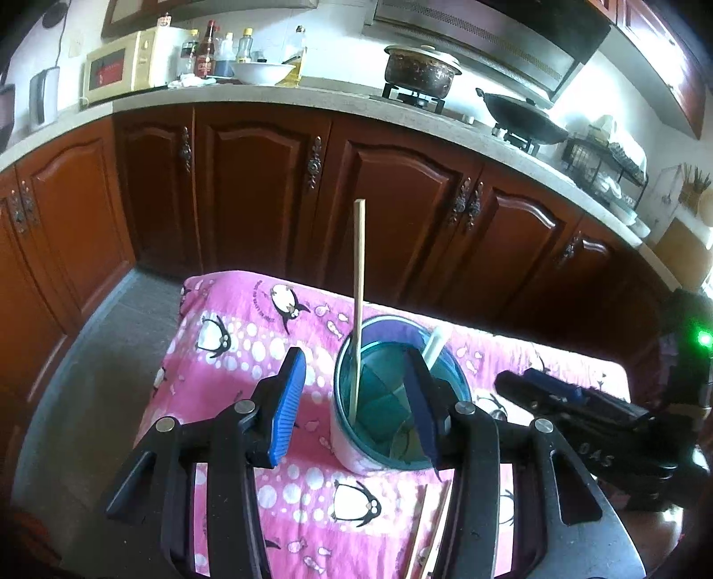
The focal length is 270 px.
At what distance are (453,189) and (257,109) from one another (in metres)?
0.55

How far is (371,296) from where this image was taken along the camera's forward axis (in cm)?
93.5

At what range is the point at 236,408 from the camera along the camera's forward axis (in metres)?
0.08

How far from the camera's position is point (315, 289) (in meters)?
0.36

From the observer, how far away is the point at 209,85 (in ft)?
1.68

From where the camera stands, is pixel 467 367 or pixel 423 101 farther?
pixel 423 101

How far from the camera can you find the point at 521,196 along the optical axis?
2.079ft

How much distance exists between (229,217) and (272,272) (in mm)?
240

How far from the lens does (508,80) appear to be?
0.78 meters

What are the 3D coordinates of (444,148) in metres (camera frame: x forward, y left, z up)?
(0.585, -0.225, 0.354)

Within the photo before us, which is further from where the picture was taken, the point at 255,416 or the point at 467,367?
the point at 467,367

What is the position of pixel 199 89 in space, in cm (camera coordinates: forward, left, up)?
(49.5, 40.8, 53.6)

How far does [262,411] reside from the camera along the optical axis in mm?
79

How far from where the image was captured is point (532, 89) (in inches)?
30.02

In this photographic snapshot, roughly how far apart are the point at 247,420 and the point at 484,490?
69 mm

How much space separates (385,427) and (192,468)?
0.607ft

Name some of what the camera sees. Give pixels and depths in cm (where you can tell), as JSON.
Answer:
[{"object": "wooden chopstick", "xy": [358, 290]}, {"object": "pink penguin cloth", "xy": [232, 338], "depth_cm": 30.7}, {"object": "white spoon", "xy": [434, 345], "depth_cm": 22.5}, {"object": "teal utensil holder", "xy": [351, 458]}]

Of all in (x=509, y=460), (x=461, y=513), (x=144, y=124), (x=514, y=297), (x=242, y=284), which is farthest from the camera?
(x=514, y=297)
